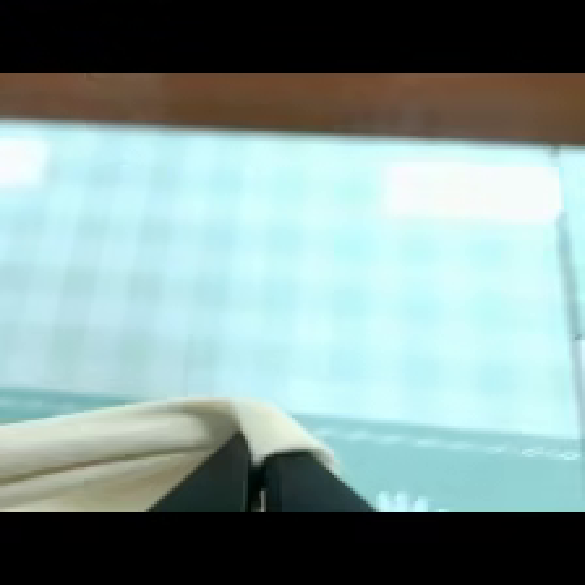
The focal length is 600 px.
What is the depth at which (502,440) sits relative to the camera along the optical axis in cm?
62.3

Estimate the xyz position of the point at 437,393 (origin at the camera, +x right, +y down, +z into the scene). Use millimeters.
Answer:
(197, 72, 644)

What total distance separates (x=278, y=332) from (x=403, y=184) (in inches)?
10.07

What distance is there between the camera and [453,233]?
2.361ft

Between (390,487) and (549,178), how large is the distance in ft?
1.438

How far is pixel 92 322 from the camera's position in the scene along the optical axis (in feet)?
2.270

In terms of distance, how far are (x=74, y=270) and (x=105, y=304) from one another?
0.062 meters

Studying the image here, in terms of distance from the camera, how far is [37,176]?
0.773 metres

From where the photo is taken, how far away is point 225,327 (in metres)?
0.682

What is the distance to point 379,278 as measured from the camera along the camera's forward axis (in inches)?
27.57

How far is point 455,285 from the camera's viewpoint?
693 mm

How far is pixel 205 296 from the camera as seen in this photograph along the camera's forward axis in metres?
0.699

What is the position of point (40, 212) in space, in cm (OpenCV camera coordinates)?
(-26.8, -14.2, 75.2)

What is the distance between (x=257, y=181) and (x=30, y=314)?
321 mm

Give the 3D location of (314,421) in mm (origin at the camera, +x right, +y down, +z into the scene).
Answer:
(65, 102, 635)

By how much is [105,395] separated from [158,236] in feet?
0.679

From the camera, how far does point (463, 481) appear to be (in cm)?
60.7

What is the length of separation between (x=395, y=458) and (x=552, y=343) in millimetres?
223
